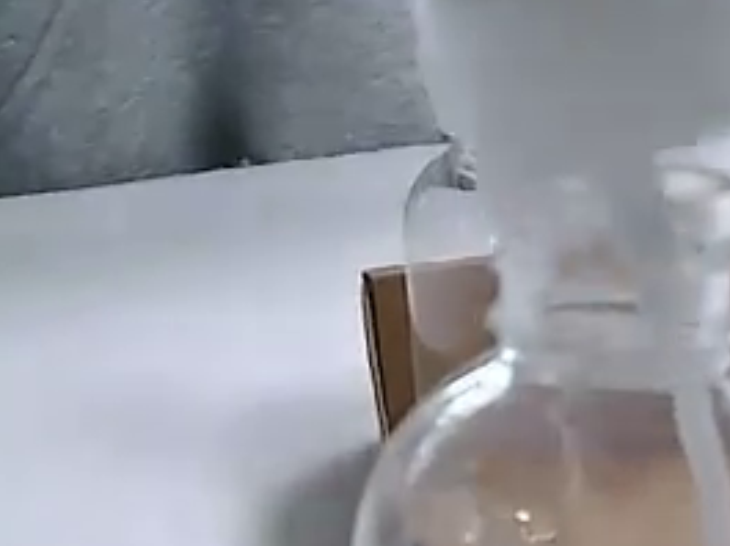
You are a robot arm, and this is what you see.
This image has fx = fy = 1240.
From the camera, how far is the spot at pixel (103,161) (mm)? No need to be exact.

494

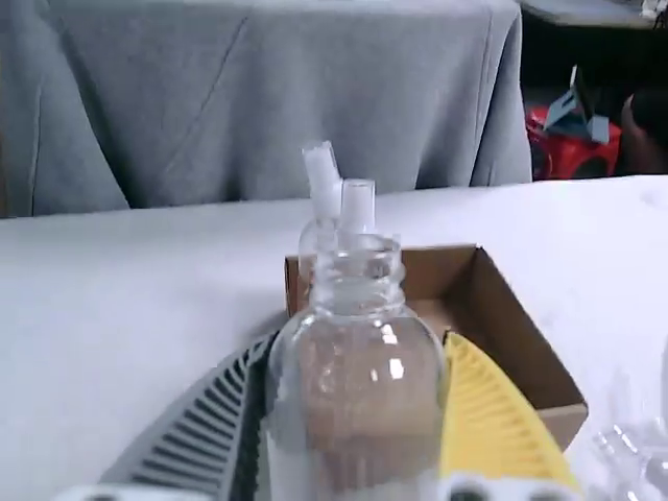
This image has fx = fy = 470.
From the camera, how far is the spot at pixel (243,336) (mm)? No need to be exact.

346

